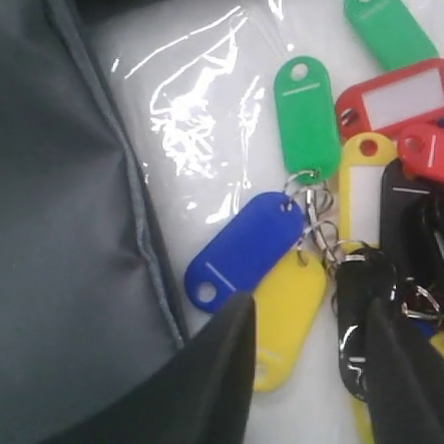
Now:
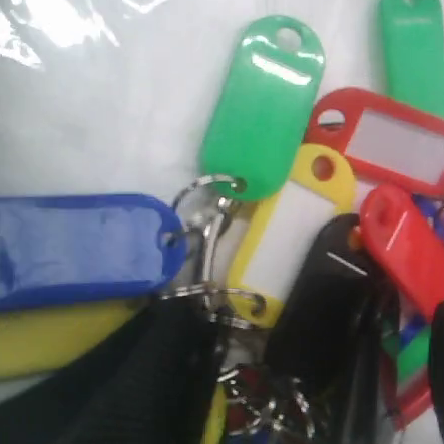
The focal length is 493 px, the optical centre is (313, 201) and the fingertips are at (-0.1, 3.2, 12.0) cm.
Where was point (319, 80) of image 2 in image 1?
[329, 85]
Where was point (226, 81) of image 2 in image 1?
[278, 120]
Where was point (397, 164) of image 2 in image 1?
[411, 111]
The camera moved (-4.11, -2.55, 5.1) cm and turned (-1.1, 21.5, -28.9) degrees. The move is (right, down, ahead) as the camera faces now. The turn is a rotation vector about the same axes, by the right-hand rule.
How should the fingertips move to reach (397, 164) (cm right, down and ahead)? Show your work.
In image 1: (411, 111)
Lens distortion: small
Without the rotation = (411, 111) rotated by (1.1, -21.5, 28.9) degrees = (265, 115)
Parallax in x = 265 − 397 = -132 px
Pixels from centre = 265 − 313 = -48 px
Depth = (focal length × move right − pixels from centre × move ahead) / parallax = (493 × (-4.11) − (-48) × 5.1) / (-132) = (-2026.23 − (-244.8)) / (-132) = -1781.43 / (-132) = 13.5 cm
Right of the camera = (x − centre x) × depth / focal length = (397 − 313) × 13.5 / 493 = 2.3 cm
Down from the camera = (y − centre y) × depth / focal length = (164 − 201) × 13.5 / 493 = -1.0 cm
From the fingertips = (right, down, depth) − fingertips = (2.3, -1.0, 13.5) − (-0.1, 3.2, 12.0) = (2.4, -4.2, 1.5) cm
Between the fingers? no
